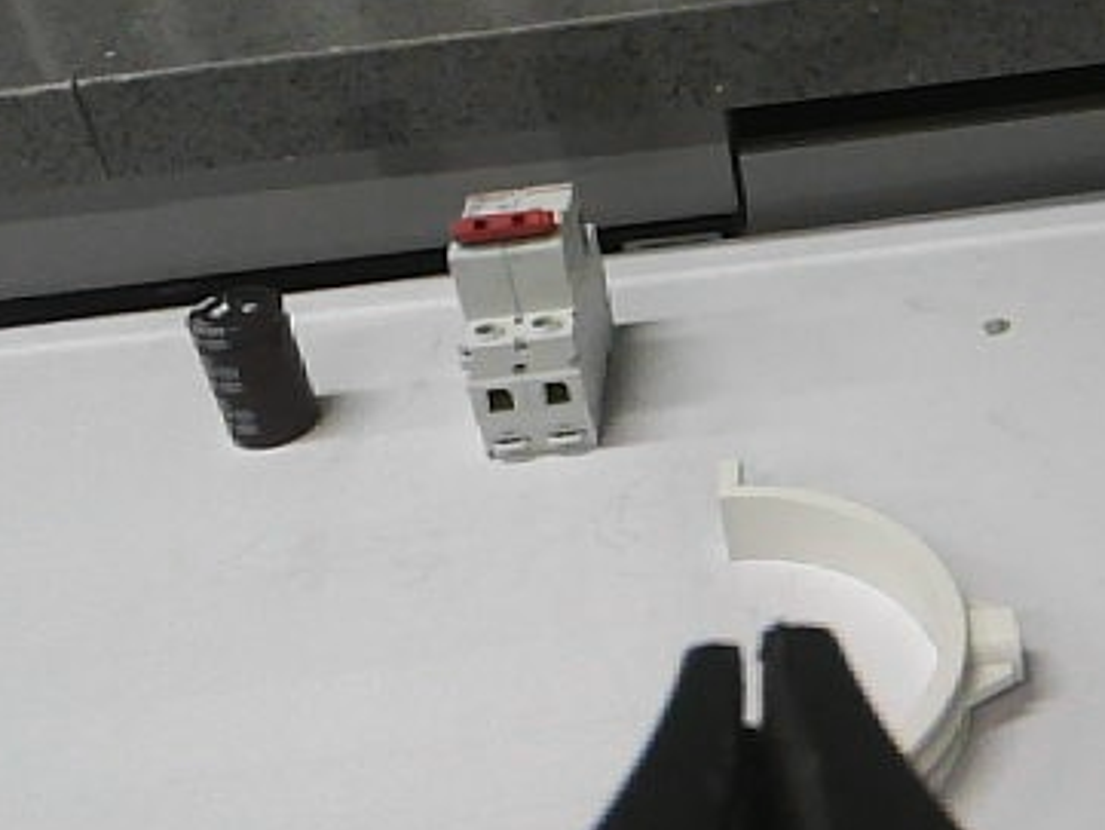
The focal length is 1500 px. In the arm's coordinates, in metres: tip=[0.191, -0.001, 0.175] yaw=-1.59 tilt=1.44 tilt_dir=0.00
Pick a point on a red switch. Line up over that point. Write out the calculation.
Red switch: at (531, 323)
Where the gripper would land: below the image
Offset right in the image ≈ -0.089 m
Offset up in the image ≈ 0.318 m
Image right, in the arm's axes = (cos(yaw), sin(yaw)) = (cos(-1.59), sin(-1.59)) = (-0.019, -1.000)
Image up, in the arm's axes = (-sin(yaw), cos(yaw)) = (1.000, -0.019)
Move = offset right × image right + offset up × image up = -0.089 × (-0.019, -1.000) + 0.318 × (1.000, -0.019) = (0.320, 0.083) m
New position = tip + move = (0.191, -0.001) + (0.320, 0.083) = (0.511, 0.082) m
Distance to move = √(0.320² + 0.083²) = 0.331 m
Lined up to begin with (within 0.02 m)? 0.331 ≥ 0.02, so no
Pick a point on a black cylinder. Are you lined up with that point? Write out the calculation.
Black cylinder: at (252, 372)
Where the gripper would land: below the image
Offset right in the image ≈ -0.185 m
Offset up in the image ≈ 0.334 m
Image right, in the arm's axes = (cos(yaw), sin(yaw)) = (cos(-1.59), sin(-1.59)) = (-0.019, -1.000)
Image up, in the arm's axes = (-sin(yaw), cos(yaw)) = (1.000, -0.019)
Move = offset right × image right + offset up × image up = -0.185 × (-0.019, -1.000) + 0.334 × (1.000, -0.019) = (0.338, 0.179) m
New position = tip + move = (0.191, -0.001) + (0.338, 0.179) = (0.529, 0.178) m
Distance to move = √(0.338² + 0.179²) = 0.382 m
Lined up (within 0.02 m)? 0.382 ≥ 0.02, so no
